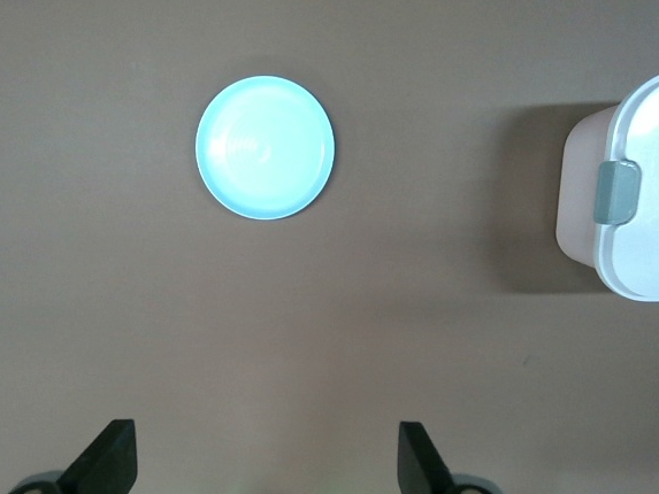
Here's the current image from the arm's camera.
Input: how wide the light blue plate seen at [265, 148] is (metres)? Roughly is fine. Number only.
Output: 0.19
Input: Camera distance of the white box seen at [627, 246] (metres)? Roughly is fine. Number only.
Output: 0.47
